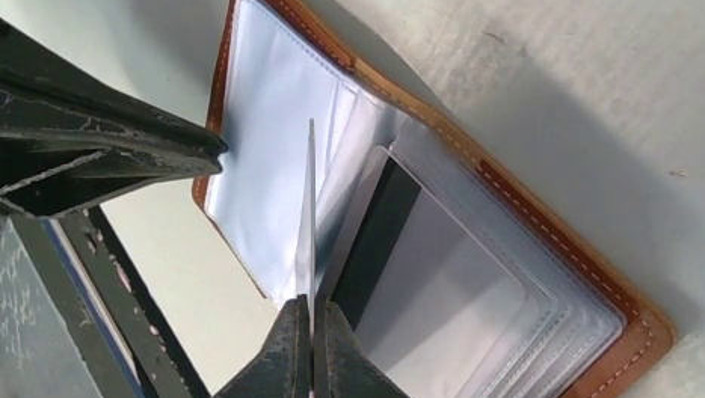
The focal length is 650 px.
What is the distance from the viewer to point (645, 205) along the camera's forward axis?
0.444 feet

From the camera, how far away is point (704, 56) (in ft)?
0.398

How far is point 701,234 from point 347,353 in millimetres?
74

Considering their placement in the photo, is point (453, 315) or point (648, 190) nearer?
point (648, 190)

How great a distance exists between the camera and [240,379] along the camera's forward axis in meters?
0.094

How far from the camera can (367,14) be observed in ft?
0.577

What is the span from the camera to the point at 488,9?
0.493ft

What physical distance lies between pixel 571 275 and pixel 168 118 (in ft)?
0.450

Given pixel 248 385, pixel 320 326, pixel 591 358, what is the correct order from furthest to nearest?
pixel 591 358, pixel 320 326, pixel 248 385

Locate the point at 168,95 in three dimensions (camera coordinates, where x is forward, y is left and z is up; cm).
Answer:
(26.3, 7.5, 4.2)

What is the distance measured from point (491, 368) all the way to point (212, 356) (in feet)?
0.579

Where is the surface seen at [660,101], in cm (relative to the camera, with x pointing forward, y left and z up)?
(12.8, -5.9, 1.8)

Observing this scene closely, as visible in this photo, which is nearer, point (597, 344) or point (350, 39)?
point (597, 344)

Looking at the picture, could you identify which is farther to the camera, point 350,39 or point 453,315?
point 350,39

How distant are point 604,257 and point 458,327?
0.037 meters

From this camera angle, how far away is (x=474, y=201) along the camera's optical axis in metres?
0.151

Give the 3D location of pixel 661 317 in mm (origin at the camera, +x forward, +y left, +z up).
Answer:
(134, -63, -24)

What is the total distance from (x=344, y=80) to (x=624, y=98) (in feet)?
0.225

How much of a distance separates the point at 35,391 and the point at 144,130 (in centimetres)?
44.8

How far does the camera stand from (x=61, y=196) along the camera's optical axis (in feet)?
0.786

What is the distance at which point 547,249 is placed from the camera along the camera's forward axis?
0.475 ft

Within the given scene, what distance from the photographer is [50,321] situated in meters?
0.459

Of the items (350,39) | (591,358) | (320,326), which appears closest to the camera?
(320,326)
